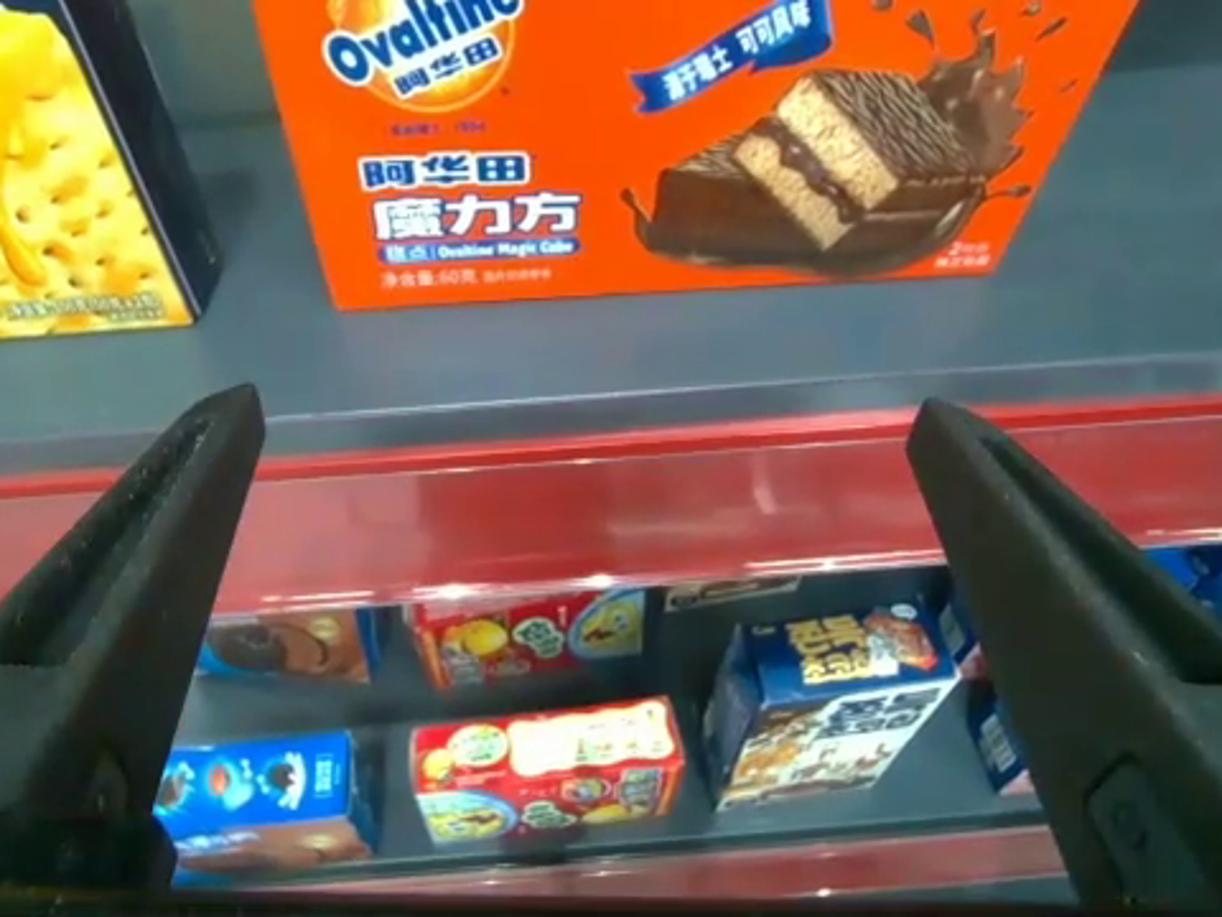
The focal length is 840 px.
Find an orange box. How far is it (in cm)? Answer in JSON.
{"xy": [696, 141], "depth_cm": 22.4}
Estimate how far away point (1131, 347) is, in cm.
23.9
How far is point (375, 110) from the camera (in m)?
0.210
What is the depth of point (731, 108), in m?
0.217
